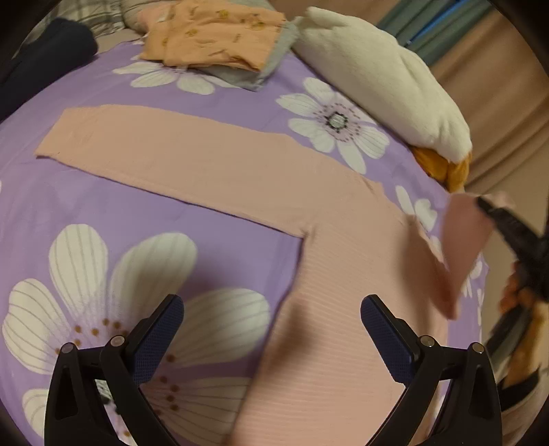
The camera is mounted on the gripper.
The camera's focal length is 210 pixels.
The flowered bed cover at (103, 206) sits 12.2 centimeters from the camera.
The surface at (127, 223) appears at a camera distance of 12.7 centimeters.
Between the surface at (382, 94) and the surface at (104, 255), the object deeper in the scene is the surface at (382, 94).
In this image, the depth of the surface at (351, 325) is roughly 16.7 centimeters.
From the look of it, the surface at (441, 139) is 30.5 centimeters from the camera.
The distance between the lens and the surface at (109, 210) is 12.3 centimeters.
Along the camera's viewing axis, the surface at (267, 359) is 13.3 centimeters out.
The direct distance between the surface at (351, 325) and the flowered bed cover at (103, 206) works out to 22.8 centimeters.
